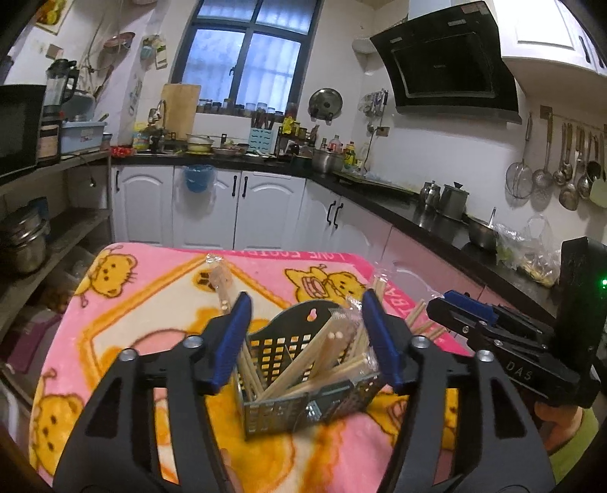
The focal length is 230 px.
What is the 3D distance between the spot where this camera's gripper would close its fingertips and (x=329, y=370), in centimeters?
8.6

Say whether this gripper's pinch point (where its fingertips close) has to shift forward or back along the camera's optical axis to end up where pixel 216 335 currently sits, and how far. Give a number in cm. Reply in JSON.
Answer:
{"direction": "back", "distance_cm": 4.4}

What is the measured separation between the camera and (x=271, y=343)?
23.3 centimetres

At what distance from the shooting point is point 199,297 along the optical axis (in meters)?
0.42

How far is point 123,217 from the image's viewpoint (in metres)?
1.12

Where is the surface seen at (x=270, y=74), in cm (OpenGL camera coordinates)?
(-28.4, 145.1, -164.7)

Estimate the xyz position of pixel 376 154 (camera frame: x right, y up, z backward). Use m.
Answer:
(0.559, 0.665, -1.631)

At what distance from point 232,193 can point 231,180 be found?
8.0cm

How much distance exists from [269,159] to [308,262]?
1.11 meters

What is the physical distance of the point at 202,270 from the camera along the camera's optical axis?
509 mm

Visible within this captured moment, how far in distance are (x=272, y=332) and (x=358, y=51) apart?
2368 millimetres

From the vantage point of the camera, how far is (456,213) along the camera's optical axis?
91.8 centimetres

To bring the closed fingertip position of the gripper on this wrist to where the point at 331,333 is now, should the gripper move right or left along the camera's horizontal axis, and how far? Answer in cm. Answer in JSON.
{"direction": "right", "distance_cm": 2.0}

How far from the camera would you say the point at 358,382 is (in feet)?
0.67

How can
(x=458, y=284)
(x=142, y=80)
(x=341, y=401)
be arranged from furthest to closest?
(x=142, y=80) > (x=458, y=284) > (x=341, y=401)

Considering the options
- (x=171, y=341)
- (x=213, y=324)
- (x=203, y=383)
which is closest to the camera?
(x=203, y=383)

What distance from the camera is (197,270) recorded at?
505 millimetres

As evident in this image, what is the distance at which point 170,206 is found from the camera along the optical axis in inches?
48.11

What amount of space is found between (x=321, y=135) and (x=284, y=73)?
0.69m

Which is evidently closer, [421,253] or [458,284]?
[458,284]

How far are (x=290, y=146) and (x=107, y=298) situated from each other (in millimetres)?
1669

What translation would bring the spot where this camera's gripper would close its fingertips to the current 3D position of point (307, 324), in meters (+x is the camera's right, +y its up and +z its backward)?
(0.005, -0.053, -0.109)

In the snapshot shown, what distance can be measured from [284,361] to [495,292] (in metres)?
0.48

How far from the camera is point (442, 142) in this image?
3.542 feet

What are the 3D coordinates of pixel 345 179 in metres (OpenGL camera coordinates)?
(0.215, 0.314, -1.144)

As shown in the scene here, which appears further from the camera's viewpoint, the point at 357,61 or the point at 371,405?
the point at 357,61

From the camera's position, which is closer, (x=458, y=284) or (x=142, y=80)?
(x=458, y=284)
